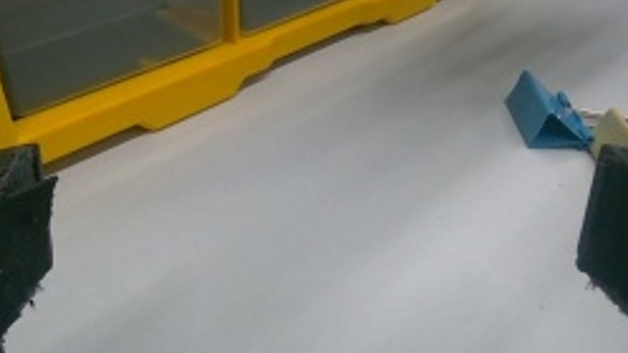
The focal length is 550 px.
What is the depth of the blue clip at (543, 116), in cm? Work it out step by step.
Physical size: about 4.0 cm
Edges: (518, 81), (565, 146)
Size in the image = sqrt((565 - 518)^2 + (146 - 81)^2) = 80 px
Depth = focal length * physical size / size in the image = 550 * 4.0 / 80 = 27.5 cm
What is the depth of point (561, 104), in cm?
26.3
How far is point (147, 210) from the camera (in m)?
0.22
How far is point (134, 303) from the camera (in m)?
0.18
